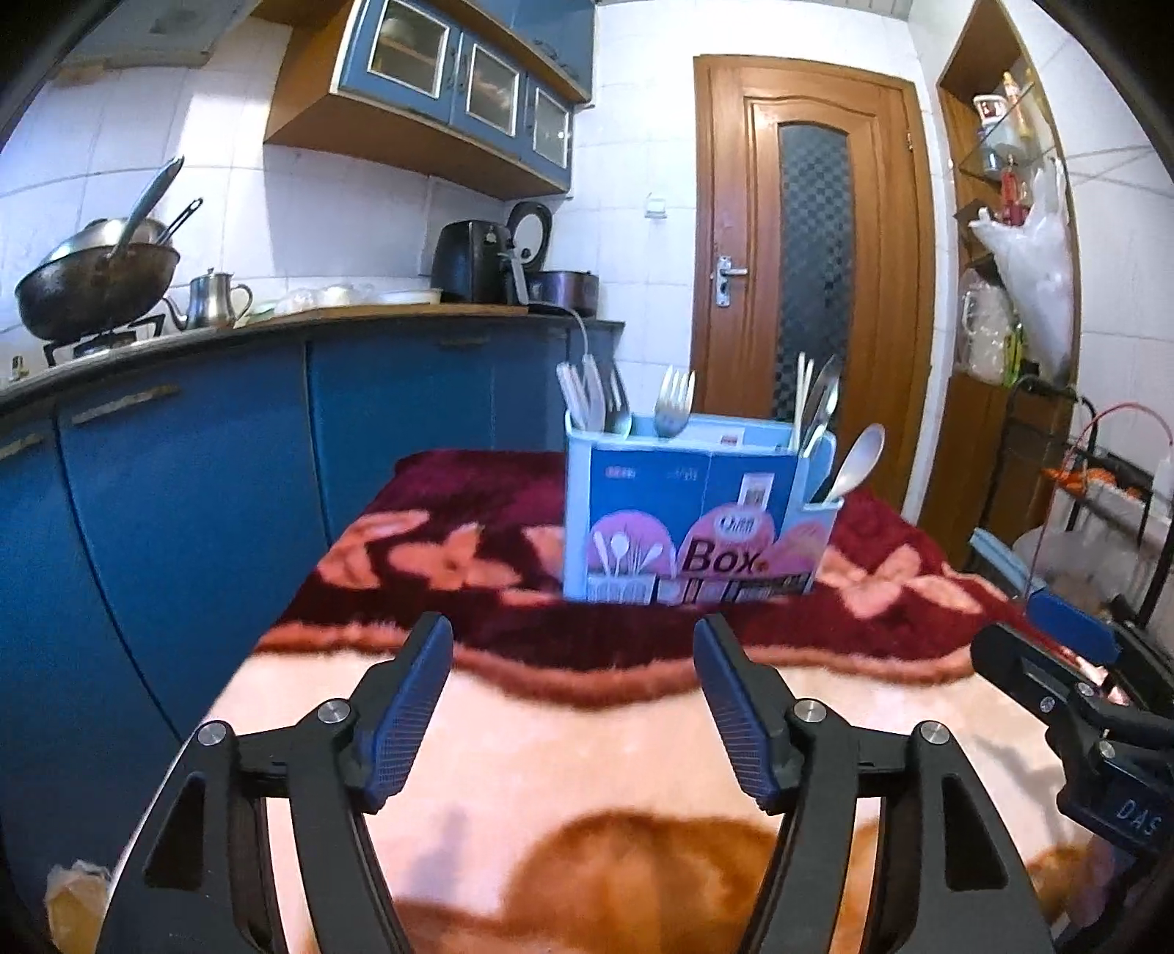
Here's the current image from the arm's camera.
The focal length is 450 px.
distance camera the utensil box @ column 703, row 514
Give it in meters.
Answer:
0.253 m
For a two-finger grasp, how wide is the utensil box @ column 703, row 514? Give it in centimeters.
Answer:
12.8 cm
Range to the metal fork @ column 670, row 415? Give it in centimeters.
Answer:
29.7 cm
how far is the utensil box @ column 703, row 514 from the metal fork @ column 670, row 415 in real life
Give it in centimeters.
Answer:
8.0 cm
